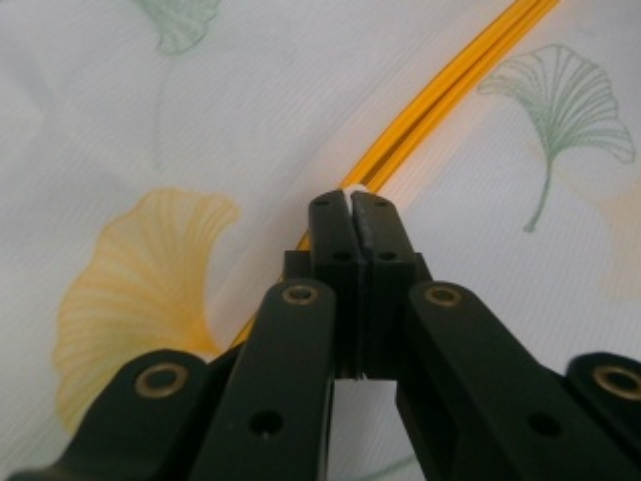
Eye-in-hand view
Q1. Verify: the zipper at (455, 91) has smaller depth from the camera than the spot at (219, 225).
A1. no

